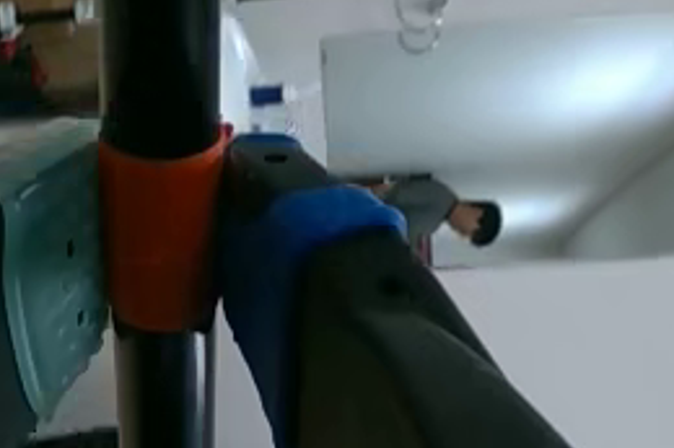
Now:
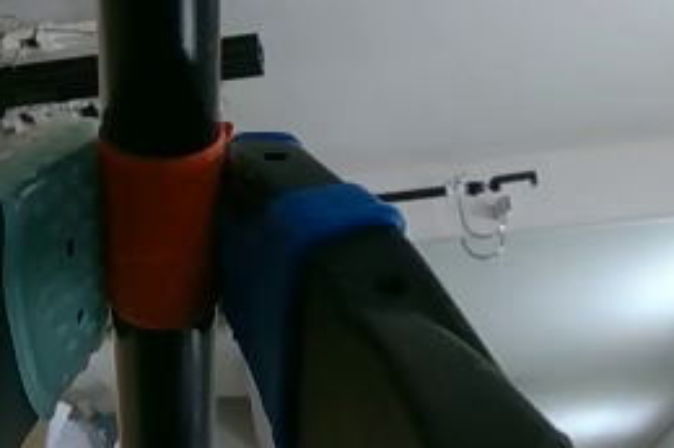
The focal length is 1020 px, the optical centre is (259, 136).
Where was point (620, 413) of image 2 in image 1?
[542, 204]
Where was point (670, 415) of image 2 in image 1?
[588, 207]
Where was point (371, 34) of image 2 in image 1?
out of view
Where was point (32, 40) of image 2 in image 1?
out of view
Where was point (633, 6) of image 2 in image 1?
out of view
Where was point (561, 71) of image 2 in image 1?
out of view
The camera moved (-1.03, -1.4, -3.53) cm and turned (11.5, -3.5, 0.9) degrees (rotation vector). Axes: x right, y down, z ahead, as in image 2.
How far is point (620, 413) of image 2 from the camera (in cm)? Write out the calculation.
In image 1: (542, 204)
Lens distortion: small
With the camera's turn undone = (542, 204) rotated by (-11.5, 3.5, -0.9) degrees = (624, 414)
Shift in x = 624 − 620 = 4 px, too small to triangulate
Estimated depth ≈ 237.2 cm
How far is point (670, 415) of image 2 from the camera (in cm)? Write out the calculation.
In image 1: (588, 207)
Lens distortion: small
With the camera's turn undone = (588, 207) rotated by (-11.5, 3.5, -0.9) degrees = (674, 417)
Shift in x = 674 − 670 = 4 px, too small to triangulate
Estimated depth ≈ 234.2 cm
